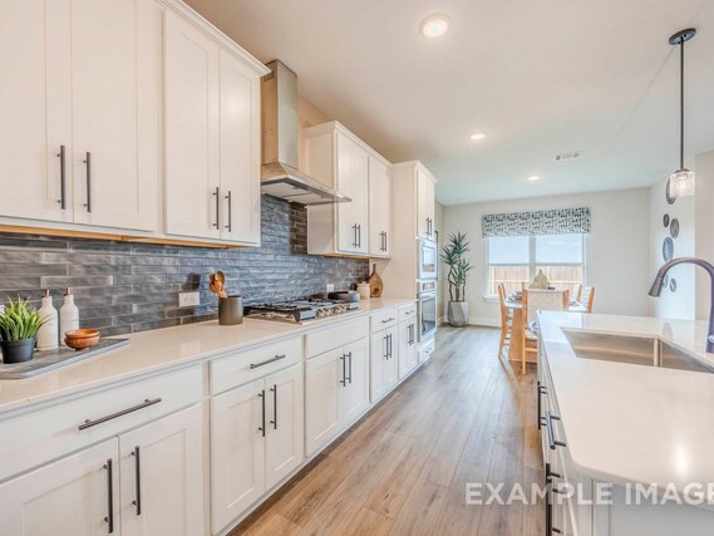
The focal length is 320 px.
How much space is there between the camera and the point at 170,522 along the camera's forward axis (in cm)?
119

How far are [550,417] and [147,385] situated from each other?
1374 millimetres

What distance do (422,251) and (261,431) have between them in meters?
2.82

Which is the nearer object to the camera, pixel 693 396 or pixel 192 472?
pixel 693 396

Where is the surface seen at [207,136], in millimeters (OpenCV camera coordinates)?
(-792, -698, 1693)

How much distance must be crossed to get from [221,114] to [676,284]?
20.9 ft

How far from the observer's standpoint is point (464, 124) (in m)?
3.26

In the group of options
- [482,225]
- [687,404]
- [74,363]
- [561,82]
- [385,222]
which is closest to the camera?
[687,404]

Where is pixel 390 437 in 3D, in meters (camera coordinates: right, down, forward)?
(0.24, 1.22, 2.31)

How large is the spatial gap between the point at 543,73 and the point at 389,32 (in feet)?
4.18

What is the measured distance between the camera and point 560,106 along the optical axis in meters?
2.90

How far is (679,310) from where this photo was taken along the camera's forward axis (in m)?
4.77

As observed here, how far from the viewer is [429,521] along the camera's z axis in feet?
5.13

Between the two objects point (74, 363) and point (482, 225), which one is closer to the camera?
point (74, 363)

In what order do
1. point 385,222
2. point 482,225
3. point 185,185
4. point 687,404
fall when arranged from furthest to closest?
point 482,225 → point 385,222 → point 185,185 → point 687,404

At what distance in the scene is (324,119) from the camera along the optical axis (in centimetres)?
312

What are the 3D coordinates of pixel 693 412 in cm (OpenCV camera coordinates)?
(81, 35, 78)

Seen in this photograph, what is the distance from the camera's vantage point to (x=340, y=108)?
2965 mm

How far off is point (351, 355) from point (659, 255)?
5.88 meters

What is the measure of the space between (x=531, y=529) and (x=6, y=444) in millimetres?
2022

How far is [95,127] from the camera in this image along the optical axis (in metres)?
1.24

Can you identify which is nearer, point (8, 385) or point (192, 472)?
point (8, 385)

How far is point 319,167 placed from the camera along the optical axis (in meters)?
2.80
